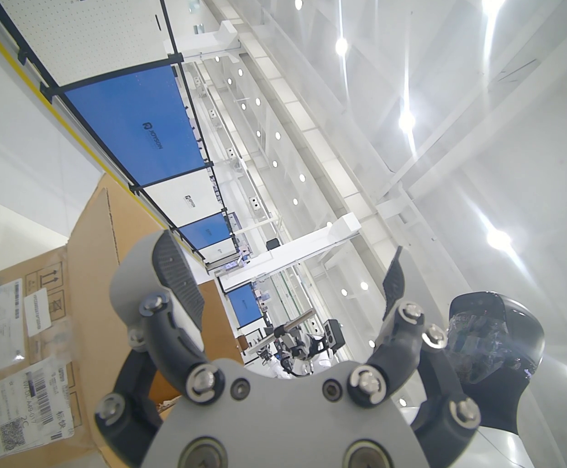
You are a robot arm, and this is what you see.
**Is the spot at pixel x=390, y=70 less than 10 m away from where the picture was taken?**
yes

**Where along the depth axis is the spot at pixel x=249, y=66, counting from the camera?**
8.05 m

**Would you say the spot at pixel x=194, y=29 sits under 4 m away from the camera?**
no

**Can you tell how far the spot at pixel x=238, y=126 is from the camera?**
8.88 m

**How far away from the viewer does the spot at pixel x=504, y=119 sit?**
3.20 m

